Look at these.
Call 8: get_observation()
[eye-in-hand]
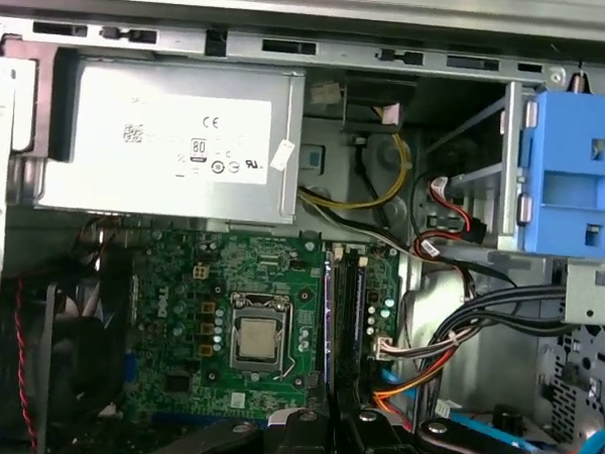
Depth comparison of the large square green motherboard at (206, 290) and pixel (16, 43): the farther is the large square green motherboard at (206, 290).
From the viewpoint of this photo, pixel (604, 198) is 7.7 in away.
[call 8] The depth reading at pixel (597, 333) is 12.1 in.
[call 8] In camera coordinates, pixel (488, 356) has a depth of 14.5 in.
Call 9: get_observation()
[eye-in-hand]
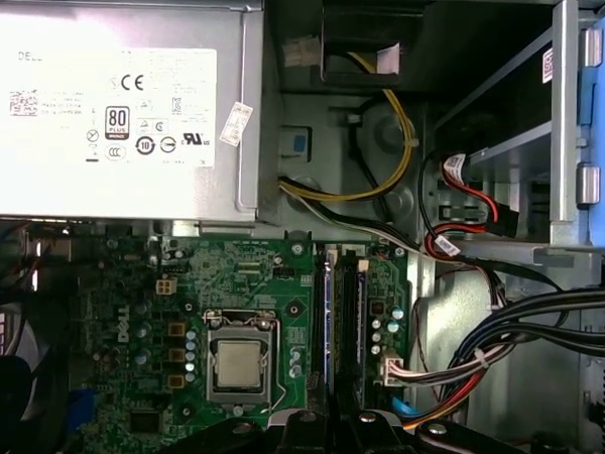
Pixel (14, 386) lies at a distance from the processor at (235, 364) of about 5.1 in.
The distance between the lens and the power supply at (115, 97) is 5.7 in.
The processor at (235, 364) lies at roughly 10.9 in from the camera.
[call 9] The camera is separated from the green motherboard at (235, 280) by 11.2 in.
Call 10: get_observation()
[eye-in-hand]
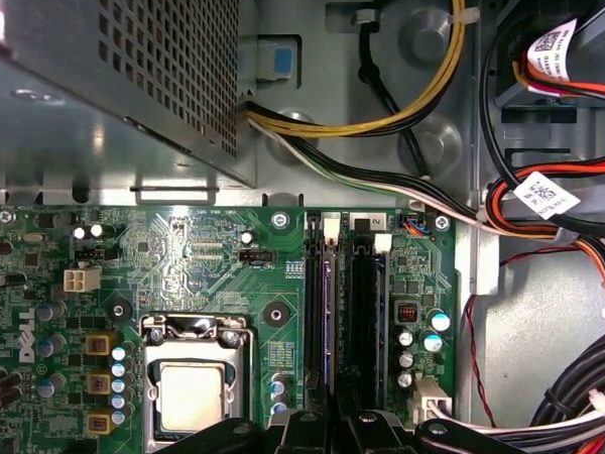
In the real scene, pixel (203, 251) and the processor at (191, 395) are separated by 2.6 in, point to point.
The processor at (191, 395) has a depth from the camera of 7.1 in.
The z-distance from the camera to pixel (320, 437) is 3.6 in.
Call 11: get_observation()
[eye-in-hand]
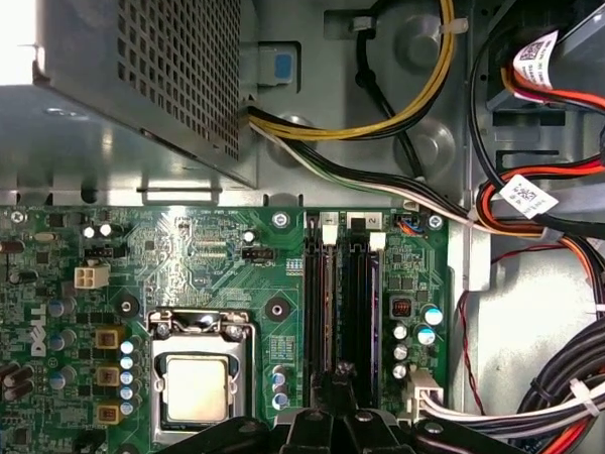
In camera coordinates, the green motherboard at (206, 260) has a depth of 7.6 in.
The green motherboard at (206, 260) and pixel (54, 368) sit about 3.8 in from each other.
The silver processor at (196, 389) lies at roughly 7.4 in from the camera.
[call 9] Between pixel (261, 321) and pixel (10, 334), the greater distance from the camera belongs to pixel (261, 321).
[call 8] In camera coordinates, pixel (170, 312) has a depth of 13.6 in.
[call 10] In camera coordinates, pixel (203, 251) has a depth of 7.3 in.
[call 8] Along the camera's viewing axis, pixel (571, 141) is 7.7 in out.
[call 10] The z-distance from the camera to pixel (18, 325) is 7.5 in.
